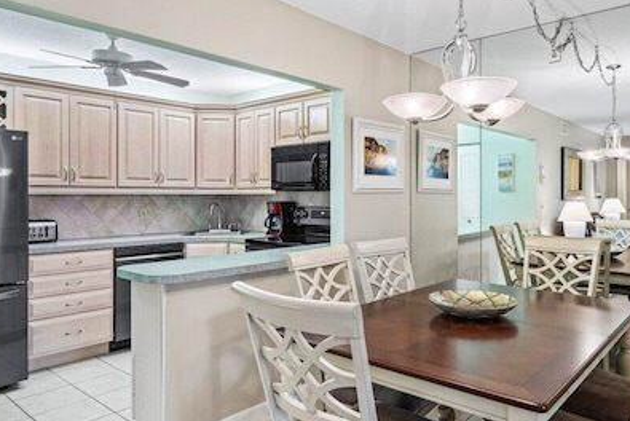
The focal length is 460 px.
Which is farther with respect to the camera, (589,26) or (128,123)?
(128,123)

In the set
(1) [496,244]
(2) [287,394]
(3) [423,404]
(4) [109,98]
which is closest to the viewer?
(2) [287,394]

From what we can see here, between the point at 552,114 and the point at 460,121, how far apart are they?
0.86 meters

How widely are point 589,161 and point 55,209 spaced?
14.3 ft

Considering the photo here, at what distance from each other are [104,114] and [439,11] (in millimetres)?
3066

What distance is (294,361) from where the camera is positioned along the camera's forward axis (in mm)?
1343

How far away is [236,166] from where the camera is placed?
5.01 meters

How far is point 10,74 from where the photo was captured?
3915 millimetres

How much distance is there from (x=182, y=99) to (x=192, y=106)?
20 cm

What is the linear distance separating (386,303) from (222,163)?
3.16 metres

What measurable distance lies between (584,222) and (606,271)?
2.07 ft

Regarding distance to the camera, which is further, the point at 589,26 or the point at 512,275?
the point at 512,275

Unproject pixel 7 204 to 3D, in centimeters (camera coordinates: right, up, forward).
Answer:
(-204, 4, 334)

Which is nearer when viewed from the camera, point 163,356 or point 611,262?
point 163,356

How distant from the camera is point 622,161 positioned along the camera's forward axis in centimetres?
271

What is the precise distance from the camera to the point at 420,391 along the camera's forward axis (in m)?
1.42

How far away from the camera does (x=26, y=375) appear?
3.42m

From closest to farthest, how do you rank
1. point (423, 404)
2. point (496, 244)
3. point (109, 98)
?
1. point (423, 404)
2. point (496, 244)
3. point (109, 98)

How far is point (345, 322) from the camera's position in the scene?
1118mm

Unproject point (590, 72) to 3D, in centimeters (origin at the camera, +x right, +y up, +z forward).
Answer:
(194, 97, 300)

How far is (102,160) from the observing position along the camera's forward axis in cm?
432

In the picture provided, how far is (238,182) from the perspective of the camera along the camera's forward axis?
16.3ft

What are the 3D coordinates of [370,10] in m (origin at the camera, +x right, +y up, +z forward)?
(0.36, 1.26, 2.84)
